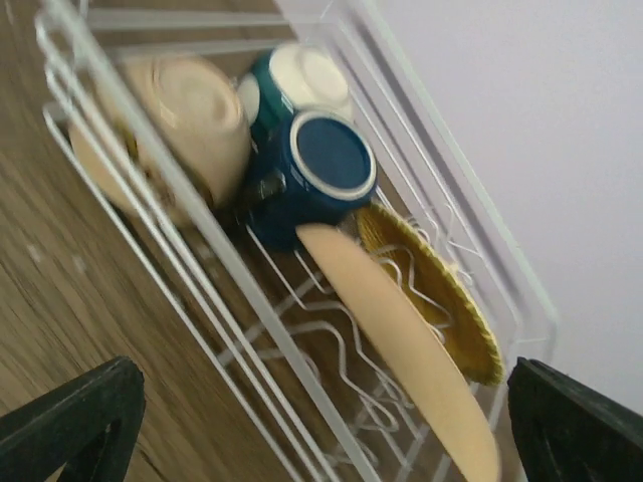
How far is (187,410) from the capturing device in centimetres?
24.7

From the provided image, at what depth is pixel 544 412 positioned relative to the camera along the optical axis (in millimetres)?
80

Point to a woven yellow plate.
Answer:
(457, 311)

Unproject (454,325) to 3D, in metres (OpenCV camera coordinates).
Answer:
(0.109, 0.069, 0.316)

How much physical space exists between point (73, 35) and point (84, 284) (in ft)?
0.46

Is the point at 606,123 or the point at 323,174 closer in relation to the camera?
the point at 323,174

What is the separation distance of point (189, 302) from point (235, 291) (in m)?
0.04

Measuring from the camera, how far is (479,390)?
47.4cm

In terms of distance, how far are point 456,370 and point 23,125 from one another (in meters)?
0.29

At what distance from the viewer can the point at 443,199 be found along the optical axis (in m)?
0.48

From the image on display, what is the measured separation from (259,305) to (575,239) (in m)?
0.39

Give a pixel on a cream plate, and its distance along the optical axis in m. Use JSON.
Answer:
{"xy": [402, 331], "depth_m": 0.177}

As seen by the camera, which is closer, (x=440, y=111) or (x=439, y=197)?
(x=440, y=111)

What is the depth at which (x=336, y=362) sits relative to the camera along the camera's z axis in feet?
1.12

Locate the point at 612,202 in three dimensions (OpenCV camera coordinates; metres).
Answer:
(0.289, -0.038, 0.383)

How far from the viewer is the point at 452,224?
487 millimetres

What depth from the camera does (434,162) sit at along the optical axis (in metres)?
0.47

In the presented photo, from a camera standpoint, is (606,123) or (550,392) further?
(606,123)

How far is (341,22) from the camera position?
44.9 centimetres
